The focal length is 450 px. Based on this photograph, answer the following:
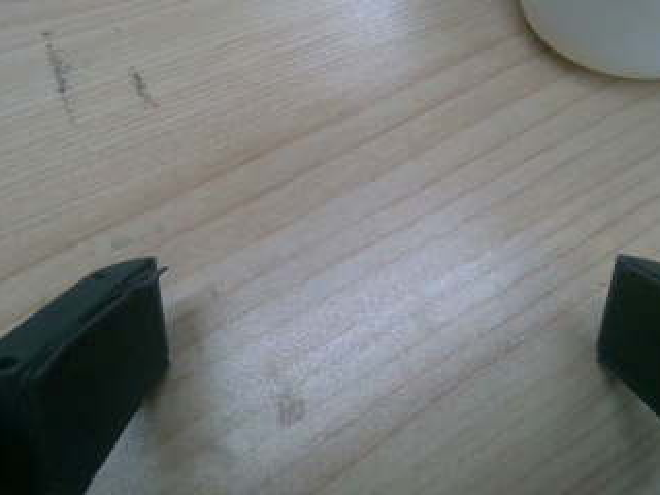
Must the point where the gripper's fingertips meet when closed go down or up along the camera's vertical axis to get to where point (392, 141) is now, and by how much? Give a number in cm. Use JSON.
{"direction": "up", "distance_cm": 3.7}

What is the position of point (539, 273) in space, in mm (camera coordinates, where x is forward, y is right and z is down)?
(106, 50, 6)

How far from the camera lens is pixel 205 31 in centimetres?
14.4

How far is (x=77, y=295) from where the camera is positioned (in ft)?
0.233

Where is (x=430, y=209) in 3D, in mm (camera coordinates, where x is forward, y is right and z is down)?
(115, 26, -10)

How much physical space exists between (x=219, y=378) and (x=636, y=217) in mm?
109

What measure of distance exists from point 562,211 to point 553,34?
66mm

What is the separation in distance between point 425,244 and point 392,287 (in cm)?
1.4

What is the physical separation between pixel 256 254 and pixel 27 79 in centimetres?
9.4

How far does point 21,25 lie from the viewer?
0.478 feet

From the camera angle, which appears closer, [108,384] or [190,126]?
[108,384]

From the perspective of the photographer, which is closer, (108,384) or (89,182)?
(108,384)

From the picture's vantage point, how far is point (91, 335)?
0.214ft

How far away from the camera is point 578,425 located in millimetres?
91

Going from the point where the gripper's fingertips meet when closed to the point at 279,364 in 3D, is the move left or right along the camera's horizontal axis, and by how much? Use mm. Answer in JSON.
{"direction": "left", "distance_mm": 22}

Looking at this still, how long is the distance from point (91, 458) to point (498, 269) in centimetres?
9.0

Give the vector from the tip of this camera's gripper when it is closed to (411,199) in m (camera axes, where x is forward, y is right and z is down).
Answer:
(0.003, 0.010, -0.020)

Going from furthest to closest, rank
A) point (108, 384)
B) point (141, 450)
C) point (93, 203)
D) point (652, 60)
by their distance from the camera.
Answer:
point (652, 60)
point (93, 203)
point (141, 450)
point (108, 384)

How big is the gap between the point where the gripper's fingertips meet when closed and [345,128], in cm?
4.3

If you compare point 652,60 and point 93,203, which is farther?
point 652,60

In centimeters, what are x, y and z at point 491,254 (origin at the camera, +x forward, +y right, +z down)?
(10.9, 4.0, 0.2)

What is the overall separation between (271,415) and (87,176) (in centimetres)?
8.0

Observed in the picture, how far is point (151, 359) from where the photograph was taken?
0.267 feet

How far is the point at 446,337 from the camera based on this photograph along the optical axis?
0.330ft

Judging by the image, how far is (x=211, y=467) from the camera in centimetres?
9.0

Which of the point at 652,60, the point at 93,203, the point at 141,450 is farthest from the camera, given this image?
the point at 652,60

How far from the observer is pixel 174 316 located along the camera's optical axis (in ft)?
0.340
